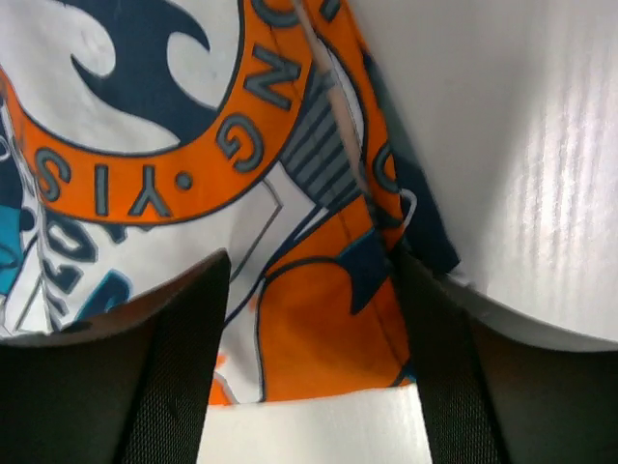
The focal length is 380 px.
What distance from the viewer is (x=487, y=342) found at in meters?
0.074

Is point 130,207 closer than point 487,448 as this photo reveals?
No

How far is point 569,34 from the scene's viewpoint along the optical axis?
104mm

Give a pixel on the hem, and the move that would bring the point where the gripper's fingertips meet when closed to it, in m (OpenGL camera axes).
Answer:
(377, 222), offset (0.025, 0.021, 0.009)

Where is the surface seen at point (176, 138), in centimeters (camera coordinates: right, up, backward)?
(-5.2, 3.6, -14.2)

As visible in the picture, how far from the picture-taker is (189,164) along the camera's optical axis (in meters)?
0.145

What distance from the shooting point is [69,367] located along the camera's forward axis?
0.162 ft

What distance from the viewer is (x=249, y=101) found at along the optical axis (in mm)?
134

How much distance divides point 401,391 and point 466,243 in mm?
83

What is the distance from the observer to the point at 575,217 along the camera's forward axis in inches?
4.86

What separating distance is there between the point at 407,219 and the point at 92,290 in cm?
14.6

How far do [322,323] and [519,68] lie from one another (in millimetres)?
113

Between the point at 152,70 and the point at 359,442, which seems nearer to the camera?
the point at 152,70

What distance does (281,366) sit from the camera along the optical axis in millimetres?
171

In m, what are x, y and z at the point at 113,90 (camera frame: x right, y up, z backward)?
(-0.077, 0.055, -0.144)

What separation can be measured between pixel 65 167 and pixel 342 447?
0.200 m

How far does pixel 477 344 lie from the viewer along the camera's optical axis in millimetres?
77

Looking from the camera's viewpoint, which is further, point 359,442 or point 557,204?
point 359,442
